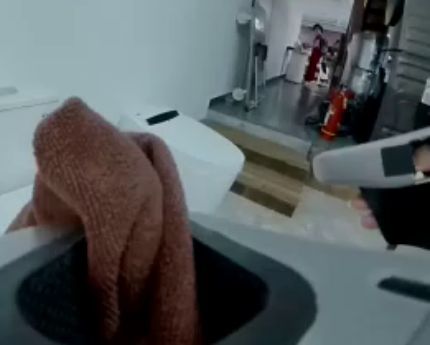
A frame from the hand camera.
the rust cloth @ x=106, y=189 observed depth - 3 in.
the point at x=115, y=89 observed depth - 45 in.
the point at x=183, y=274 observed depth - 3 in.
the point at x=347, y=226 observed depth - 72 in.
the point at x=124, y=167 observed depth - 3 in.
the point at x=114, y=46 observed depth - 40 in.
